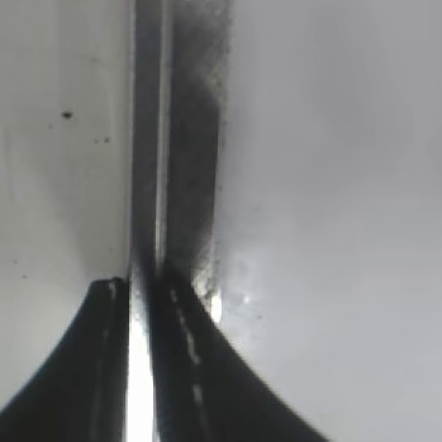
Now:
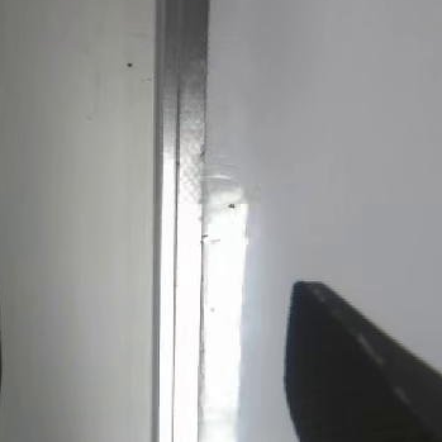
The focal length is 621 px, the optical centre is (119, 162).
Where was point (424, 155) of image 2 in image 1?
out of view
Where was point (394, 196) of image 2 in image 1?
out of view
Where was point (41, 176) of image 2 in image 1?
out of view
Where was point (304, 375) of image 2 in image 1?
on the gripper
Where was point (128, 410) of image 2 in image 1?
out of view
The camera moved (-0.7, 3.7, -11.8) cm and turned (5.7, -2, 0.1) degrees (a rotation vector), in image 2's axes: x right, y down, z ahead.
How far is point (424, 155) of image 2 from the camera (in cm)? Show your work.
Match in image 1: out of view, so can't triangulate
Estimated depth ~ 23.2 cm
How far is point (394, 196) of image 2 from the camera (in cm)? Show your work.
Match in image 1: out of view, so can't triangulate
Estimated depth ~ 23.6 cm
